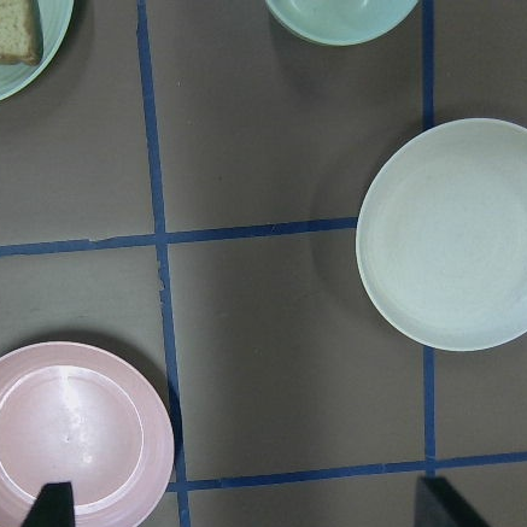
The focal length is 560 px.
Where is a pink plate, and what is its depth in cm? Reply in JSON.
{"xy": [58, 410], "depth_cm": 52.8}
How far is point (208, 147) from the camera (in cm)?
49.1
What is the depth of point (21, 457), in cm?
53.5
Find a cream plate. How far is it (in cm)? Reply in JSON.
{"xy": [468, 241], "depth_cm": 50.5}
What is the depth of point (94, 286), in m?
0.510
